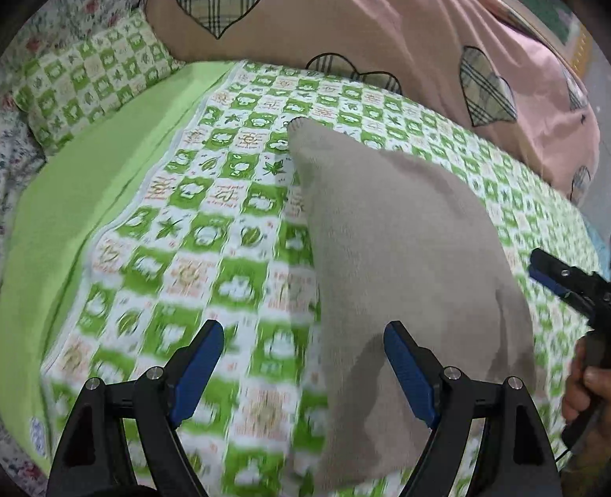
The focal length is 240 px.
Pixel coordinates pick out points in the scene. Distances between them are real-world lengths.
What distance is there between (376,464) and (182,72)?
2.084ft

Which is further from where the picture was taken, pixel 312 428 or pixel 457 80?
pixel 457 80

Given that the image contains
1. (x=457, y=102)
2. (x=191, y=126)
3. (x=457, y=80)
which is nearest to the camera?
(x=191, y=126)

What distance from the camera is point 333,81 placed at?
38.7cm

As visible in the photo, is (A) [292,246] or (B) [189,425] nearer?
(B) [189,425]

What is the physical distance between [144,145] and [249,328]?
28.4 cm

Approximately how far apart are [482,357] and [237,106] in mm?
421

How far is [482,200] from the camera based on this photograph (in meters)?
0.333

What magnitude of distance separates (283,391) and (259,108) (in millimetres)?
356

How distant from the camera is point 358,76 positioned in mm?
397

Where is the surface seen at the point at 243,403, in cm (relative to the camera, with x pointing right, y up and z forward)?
(-4.1, -10.3, 13.6)

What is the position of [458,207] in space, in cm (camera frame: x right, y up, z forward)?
(16.4, 4.6, 22.3)

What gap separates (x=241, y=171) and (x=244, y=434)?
250 mm

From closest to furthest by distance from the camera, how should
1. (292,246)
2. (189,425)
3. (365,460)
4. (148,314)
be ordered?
1. (365,460)
2. (189,425)
3. (148,314)
4. (292,246)

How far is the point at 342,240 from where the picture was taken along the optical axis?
16.0 centimetres

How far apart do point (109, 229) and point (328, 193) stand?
0.206 metres

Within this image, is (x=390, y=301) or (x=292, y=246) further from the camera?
(x=292, y=246)

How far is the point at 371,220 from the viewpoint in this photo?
0.555 ft

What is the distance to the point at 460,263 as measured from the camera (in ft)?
0.564

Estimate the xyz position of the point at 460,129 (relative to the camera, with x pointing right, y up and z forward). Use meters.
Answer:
(0.338, 0.264, 0.412)

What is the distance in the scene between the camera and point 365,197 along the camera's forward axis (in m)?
0.180

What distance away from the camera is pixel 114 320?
144 mm

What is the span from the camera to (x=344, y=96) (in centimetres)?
37.9
